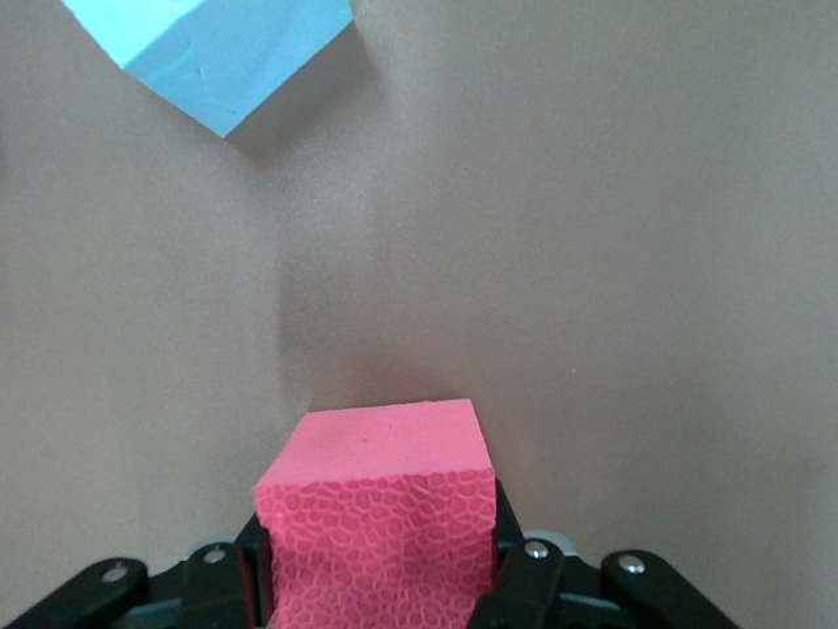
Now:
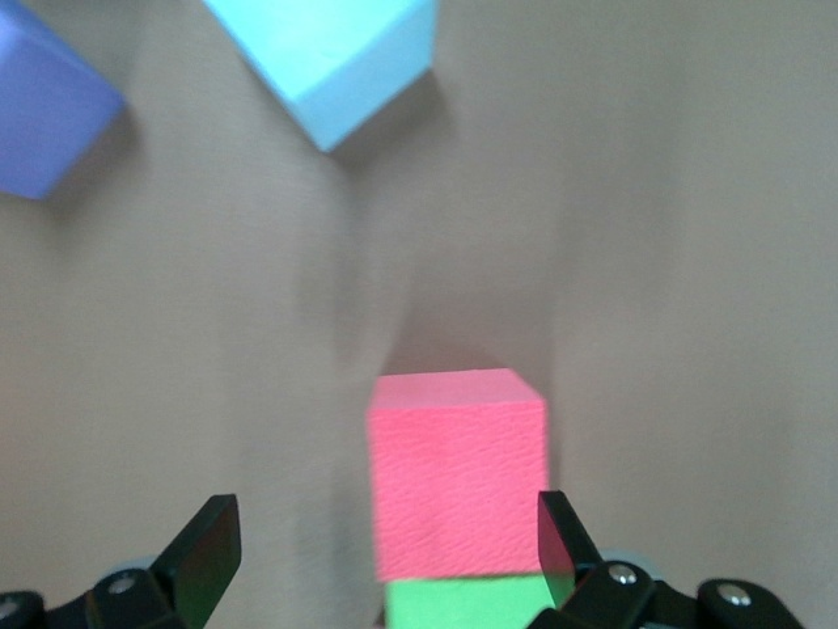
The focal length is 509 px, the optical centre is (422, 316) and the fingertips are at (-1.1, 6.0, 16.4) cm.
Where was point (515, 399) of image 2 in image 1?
[458, 461]
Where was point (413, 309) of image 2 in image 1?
[345, 332]
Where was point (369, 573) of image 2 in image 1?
out of view
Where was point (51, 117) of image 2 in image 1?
out of view
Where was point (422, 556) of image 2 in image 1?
out of view
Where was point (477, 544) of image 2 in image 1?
out of view
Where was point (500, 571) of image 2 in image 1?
out of view
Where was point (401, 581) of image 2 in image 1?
out of view
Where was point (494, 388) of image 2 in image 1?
[438, 438]
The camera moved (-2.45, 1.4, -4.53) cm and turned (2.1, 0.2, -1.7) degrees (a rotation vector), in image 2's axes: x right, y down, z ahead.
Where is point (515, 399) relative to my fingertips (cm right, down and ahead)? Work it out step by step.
In image 1: (458, 461)
Lens distortion: small
Without the rotation = (458, 461) rotated by (-2.1, -0.2, 1.7) degrees = (452, 482)
Parallax in y = 482 - 399 = 83 px
Pixels from centre = 482 - 316 = 166 px
Depth = (focal length * move down - pixels from centre * move ahead) / parallax = (509 * 1.4 - 166 * (-4.53)) / 83 = (712.6 - (-751.98)) / 83 = 1464.58 / 83 = 17.6 cm
Right of the camera = (x - centre x) * depth / focal length = (515 - 422) * 17.6 / 509 = 3.2 cm
Down from the camera = (y - centre y) * depth / focal length = (399 - 316) * 17.6 / 509 = 2.9 cm
Offset = (right, down, depth) - fingertips = (3.2, 2.9, 17.6) - (-1.1, 6.0, 16.4) = (4.3, -3.1, 1.2) cm
Between the fingers? no
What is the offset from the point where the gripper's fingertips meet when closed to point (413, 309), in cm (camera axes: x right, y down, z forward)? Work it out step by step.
In image 1: (345, 332)
Lens distortion: small
Without the rotation = (345, 332) rotated by (-2.1, -0.2, 1.7) degrees = (342, 348)
Parallax in x = 342 - 413 = -71 px
Pixels from centre = 342 - 422 = -80 px
Depth = (focal length * move right - pixels from centre * move ahead) / parallax = (509 * (-2.45) - (-80) * (-4.53)) / (-71) = (-1247.05 - 362.4) / (-71) = -1609.45 / (-71) = 22.7 cm
Right of the camera = (x - centre x) * depth / focal length = (413 - 422) * 22.7 / 509 = -0.4 cm
Down from the camera = (y - centre y) * depth / focal length = (309 - 316) * 22.7 / 509 = -0.3 cm
Offset = (right, down, depth) - fingertips = (-0.4, -0.3, 22.7) - (-1.1, 6.0, 16.4) = (0.7, -6.3, 6.3) cm
Between the fingers? no
